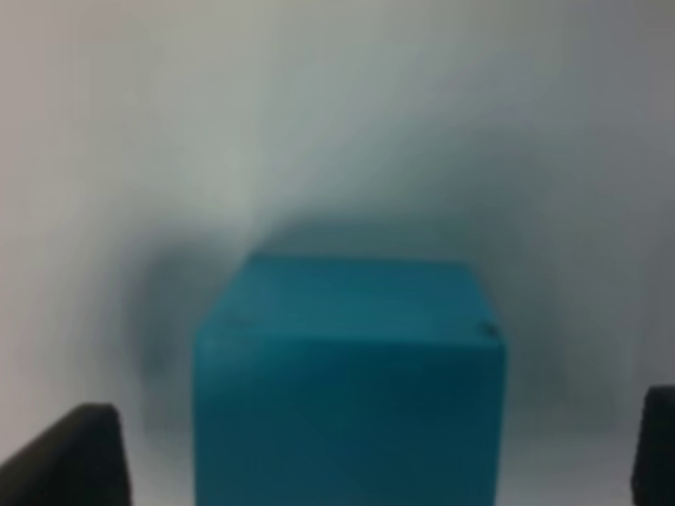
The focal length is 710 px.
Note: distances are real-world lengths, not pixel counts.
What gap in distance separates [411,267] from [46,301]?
0.07m

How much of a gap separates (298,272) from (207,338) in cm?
3.2

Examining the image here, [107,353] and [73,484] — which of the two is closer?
[73,484]

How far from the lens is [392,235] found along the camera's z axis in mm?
126

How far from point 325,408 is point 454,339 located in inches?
0.73

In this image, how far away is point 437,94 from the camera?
0.395ft

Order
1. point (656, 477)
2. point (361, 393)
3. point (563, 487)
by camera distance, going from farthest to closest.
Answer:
point (563, 487)
point (656, 477)
point (361, 393)

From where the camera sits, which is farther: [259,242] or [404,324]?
[259,242]

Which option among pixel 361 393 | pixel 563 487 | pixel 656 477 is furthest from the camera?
pixel 563 487

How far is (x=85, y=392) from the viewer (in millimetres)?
137

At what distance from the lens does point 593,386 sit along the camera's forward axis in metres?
0.13

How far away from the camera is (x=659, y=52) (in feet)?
0.38

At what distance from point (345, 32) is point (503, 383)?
2.53 inches

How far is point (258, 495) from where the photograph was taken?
9.3 cm

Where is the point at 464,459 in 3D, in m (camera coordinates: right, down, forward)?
(0.016, 0.026, 0.090)

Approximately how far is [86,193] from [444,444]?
78 millimetres

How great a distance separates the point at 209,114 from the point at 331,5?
2.8cm

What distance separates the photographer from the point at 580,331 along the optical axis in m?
0.13

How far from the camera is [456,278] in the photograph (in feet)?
0.39

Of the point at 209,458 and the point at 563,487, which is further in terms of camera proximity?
the point at 563,487

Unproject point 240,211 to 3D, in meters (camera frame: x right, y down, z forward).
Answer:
(-0.017, -0.007, 0.127)

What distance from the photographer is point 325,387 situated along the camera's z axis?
0.293ft

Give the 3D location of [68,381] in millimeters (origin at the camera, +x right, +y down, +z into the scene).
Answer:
(-51, 25, 137)
